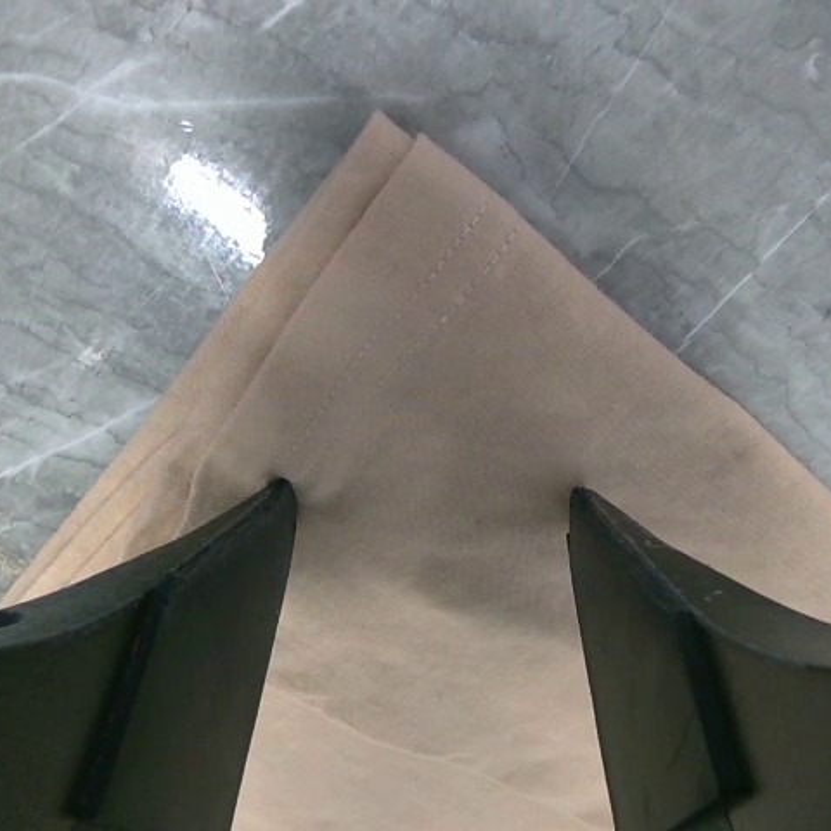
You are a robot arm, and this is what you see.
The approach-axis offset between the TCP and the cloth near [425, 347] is 0.7in.
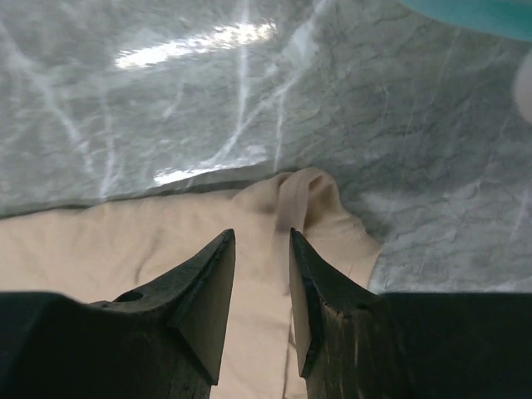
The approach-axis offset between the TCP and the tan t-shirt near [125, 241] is 1.3in.
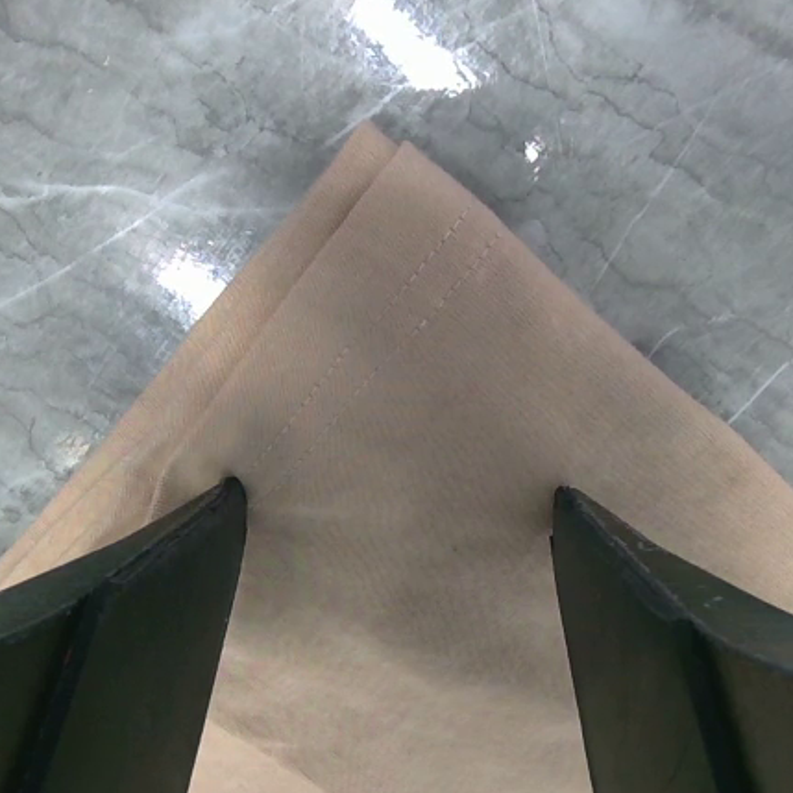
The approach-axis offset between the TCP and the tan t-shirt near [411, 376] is 0.7in.
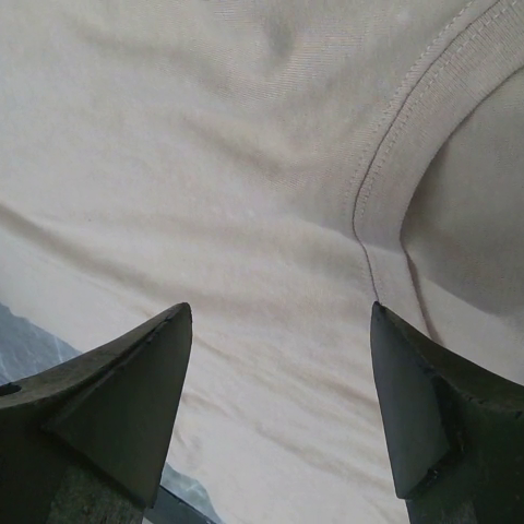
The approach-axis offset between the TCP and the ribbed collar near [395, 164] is 1.4in.
